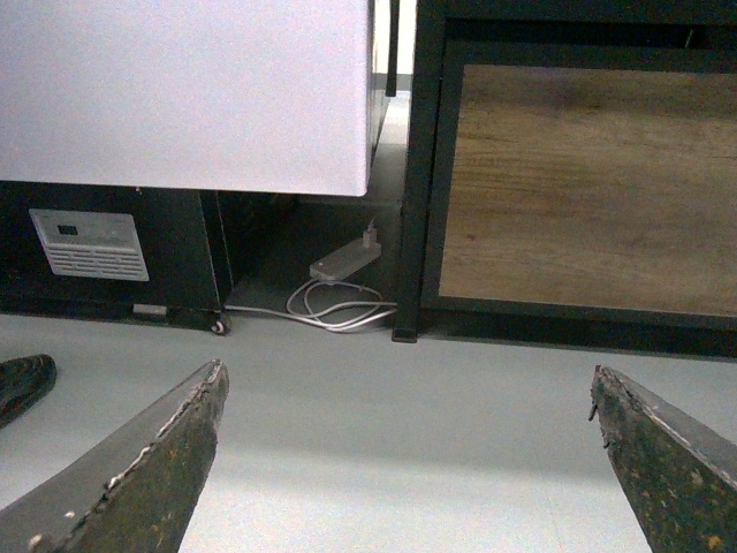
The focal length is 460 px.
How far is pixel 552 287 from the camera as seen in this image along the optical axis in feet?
2.911

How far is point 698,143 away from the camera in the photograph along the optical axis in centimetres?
71.7

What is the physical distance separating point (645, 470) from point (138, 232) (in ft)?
3.163

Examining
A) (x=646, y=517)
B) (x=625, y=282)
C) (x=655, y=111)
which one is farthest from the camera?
(x=625, y=282)

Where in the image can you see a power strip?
(342, 263)

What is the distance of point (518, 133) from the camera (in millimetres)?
737

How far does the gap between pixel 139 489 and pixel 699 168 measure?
90.7 cm

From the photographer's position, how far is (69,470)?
0.065m

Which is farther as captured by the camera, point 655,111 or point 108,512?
point 655,111

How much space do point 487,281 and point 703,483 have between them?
845 mm

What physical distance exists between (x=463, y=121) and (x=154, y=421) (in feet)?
2.432

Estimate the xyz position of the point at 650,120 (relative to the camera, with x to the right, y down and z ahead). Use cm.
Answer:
(43.7, -24.9, 70.4)

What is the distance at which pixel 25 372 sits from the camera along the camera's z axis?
81.6 centimetres

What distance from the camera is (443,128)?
0.733 metres

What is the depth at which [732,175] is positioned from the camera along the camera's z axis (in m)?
0.740

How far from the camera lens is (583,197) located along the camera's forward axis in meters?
0.782

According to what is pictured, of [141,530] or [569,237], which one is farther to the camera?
[569,237]

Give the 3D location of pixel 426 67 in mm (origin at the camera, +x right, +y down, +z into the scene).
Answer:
(87, -317, 677)
